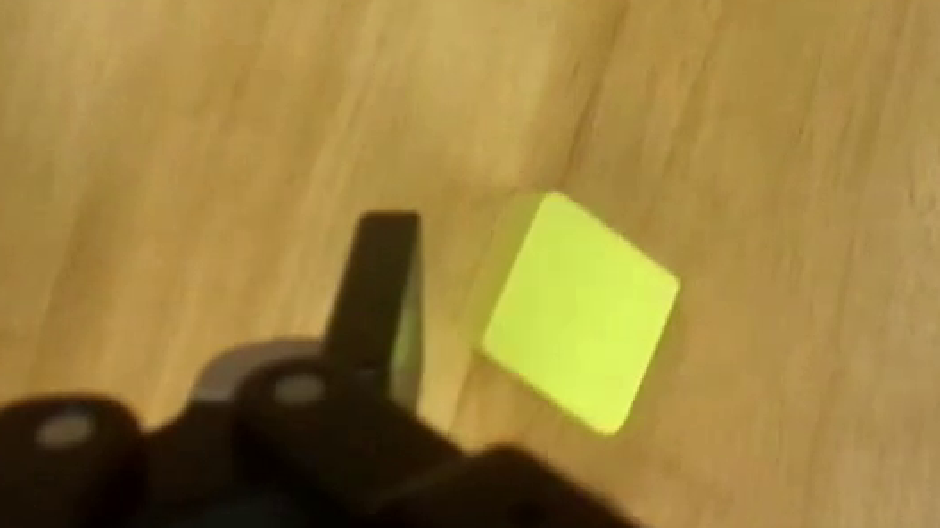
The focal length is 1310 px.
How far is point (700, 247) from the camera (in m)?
0.256
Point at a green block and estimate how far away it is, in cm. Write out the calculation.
Pixel: (585, 295)
Endpoints: (525, 381), (623, 238)
Span in pixels = √((623 - 525)² + (381 - 238)²) = 173 px
True span ≈ 2.8 cm
Depth = focal length · true span / span in pixels = 1310 · 2.8 / 173 = 21.2 cm
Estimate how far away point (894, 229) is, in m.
0.263
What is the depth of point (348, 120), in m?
0.246
